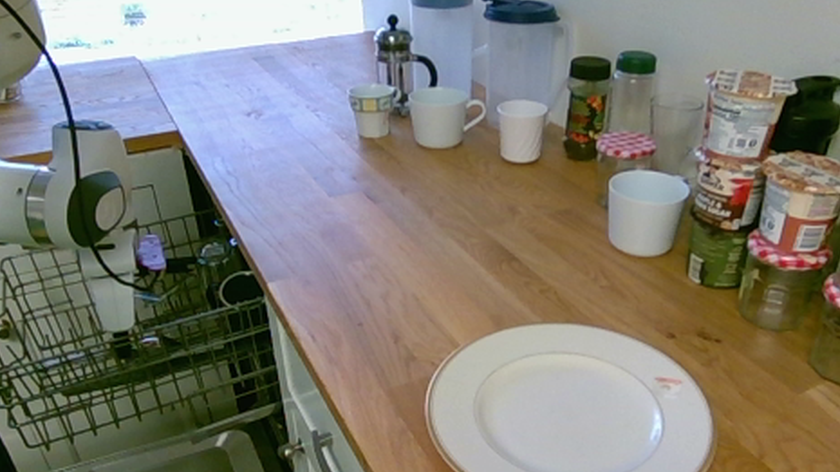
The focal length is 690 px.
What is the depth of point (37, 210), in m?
0.78
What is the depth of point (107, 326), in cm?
90.4
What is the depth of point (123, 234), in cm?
91.8
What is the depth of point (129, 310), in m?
0.91
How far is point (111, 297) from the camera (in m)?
0.89
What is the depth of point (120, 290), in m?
0.89
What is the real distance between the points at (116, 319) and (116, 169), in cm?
19.3
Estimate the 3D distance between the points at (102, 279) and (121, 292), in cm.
2.8
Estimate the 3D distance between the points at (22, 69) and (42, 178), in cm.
16.7
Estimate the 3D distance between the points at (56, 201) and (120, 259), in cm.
12.3
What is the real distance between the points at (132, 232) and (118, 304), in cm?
10.1
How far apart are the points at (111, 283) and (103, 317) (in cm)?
4.7
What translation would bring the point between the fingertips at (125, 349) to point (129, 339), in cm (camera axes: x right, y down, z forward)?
1.5, -1.8, -2.0
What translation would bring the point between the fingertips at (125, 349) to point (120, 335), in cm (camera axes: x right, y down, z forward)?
0.7, -2.4, -3.0
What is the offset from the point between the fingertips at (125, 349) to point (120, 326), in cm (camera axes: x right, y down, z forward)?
5.4, -4.1, -12.7
